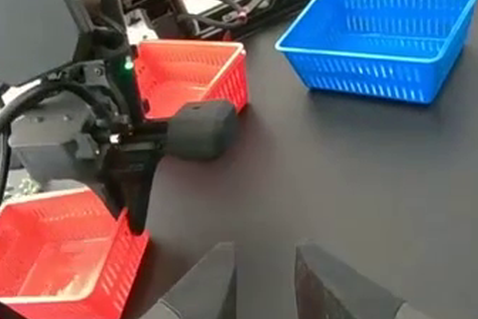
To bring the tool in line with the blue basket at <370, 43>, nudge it right.
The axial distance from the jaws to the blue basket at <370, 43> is forty centimetres.
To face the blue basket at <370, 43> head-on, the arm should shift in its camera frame up.
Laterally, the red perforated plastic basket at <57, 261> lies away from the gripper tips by seventeen centimetres to the left.
